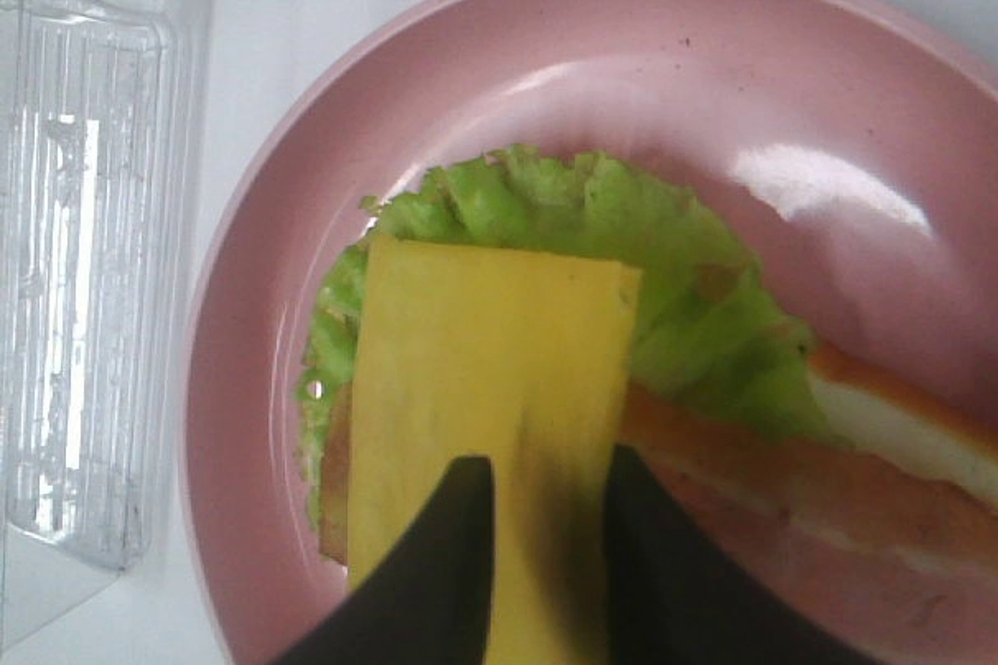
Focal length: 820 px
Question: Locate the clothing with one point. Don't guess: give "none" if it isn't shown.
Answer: none

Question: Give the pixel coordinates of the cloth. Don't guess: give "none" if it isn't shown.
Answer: none

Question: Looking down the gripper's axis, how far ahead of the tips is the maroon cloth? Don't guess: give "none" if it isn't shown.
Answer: none

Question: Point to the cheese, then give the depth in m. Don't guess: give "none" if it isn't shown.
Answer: (480, 361), 0.13 m

